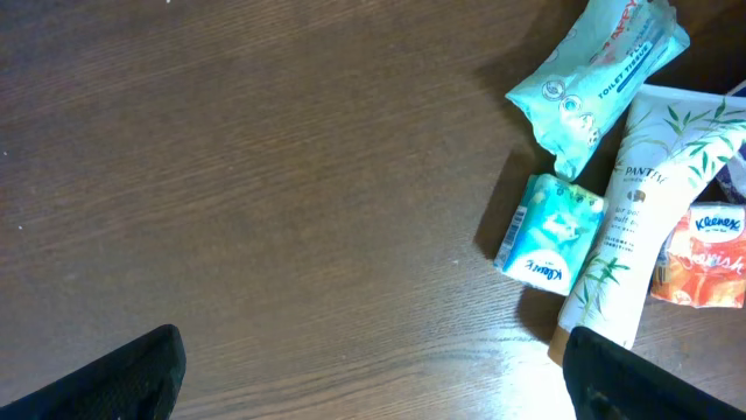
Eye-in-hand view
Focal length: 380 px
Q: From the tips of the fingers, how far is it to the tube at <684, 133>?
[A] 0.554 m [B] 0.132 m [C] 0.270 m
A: [C] 0.270 m
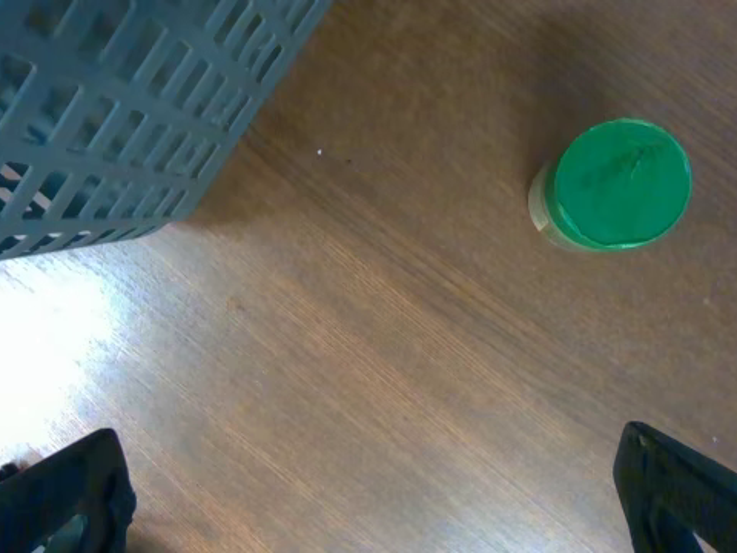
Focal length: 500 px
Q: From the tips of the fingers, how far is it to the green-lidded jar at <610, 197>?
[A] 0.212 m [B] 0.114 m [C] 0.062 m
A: [A] 0.212 m
